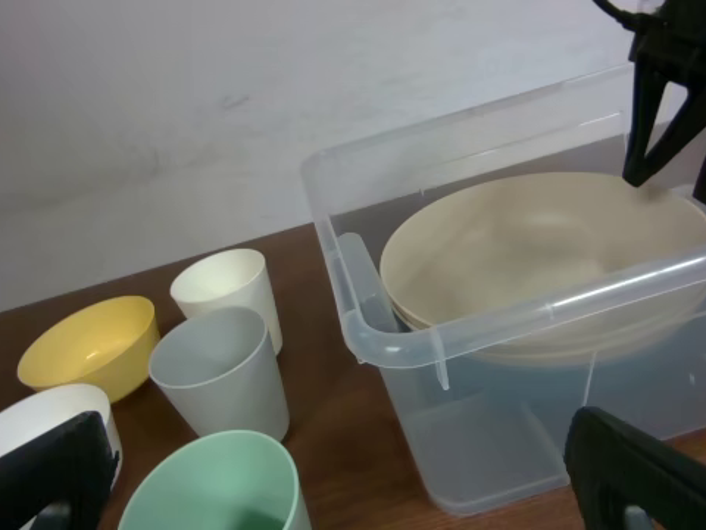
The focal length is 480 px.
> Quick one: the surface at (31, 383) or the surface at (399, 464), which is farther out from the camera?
surface at (31, 383)
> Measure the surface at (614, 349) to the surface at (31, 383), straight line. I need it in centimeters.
43.3
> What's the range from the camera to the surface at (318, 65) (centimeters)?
54.6
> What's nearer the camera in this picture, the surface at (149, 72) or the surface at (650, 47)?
surface at (650, 47)
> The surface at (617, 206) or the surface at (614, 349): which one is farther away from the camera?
surface at (617, 206)
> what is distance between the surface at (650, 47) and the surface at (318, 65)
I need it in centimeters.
36.0
